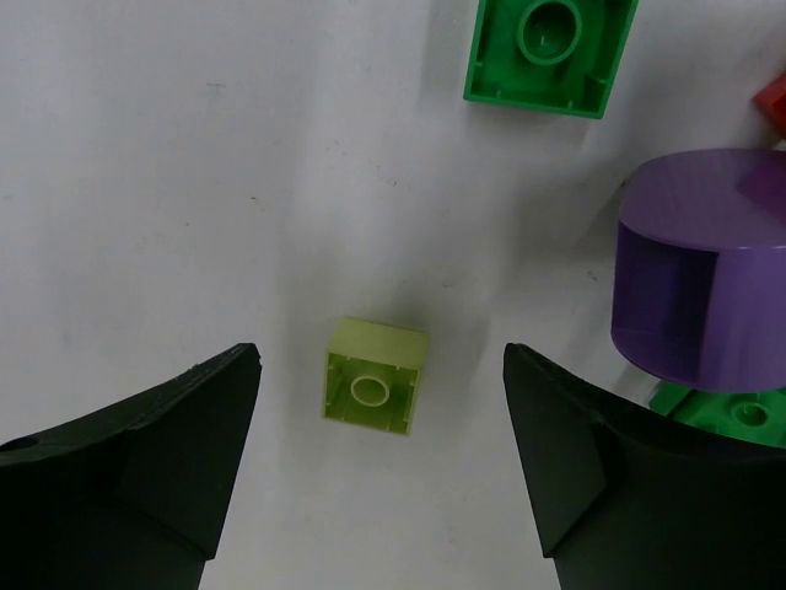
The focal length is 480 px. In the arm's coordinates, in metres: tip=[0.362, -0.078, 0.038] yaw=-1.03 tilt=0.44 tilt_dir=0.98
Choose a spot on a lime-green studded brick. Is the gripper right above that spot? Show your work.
Lime-green studded brick: pixel (375, 363)
Going straight down, the gripper lands at: (386, 332)
Offset right in the image ~ -0.003 m
Offset up in the image ~ -0.010 m
Image right, in the arm's axes = (cos(yaw), sin(yaw)) = (cos(-1.03), sin(-1.03)) = (0.515, -0.857)
Image up, in the arm's axes = (-sin(yaw), cos(yaw)) = (0.857, 0.515)
Move = offset right * image right + offset up * image up = -0.003 * (0.515, -0.857) + (-0.010) * (0.857, 0.515) = (-0.010, -0.003) m
New position = tip + move = (0.362, -0.078) + (-0.010, -0.003) = (0.352, -0.081) m
Distance to move = sqrt((-0.010)**2 + (-0.003)**2) = 0.010 m
Lined up (within 0.02 m)? 0.010 < 0.02, so yes
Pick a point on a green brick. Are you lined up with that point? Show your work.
Green brick: pixel (544, 54)
Going straight down, the gripper lands at: (386, 332)
Offset right in the image ~ 0.040 m
Offset up in the image ~ 0.084 m
Image right, in the arm's axes = (cos(yaw), sin(yaw)) = (cos(-1.03), sin(-1.03)) = (0.515, -0.857)
Image up, in the arm's axes = (-sin(yaw), cos(yaw)) = (0.857, 0.515)
Move = offset right * image right + offset up * image up = 0.040 * (0.515, -0.857) + 0.084 * (0.857, 0.515) = (0.093, 0.009) m
New position = tip + move = (0.362, -0.078) + (0.093, 0.009) = (0.455, -0.069) m
Distance to move = sqrt(0.093**2 + 0.009**2) = 0.093 m
Lined up (within 0.02 m)? 0.093 >= 0.02, so no
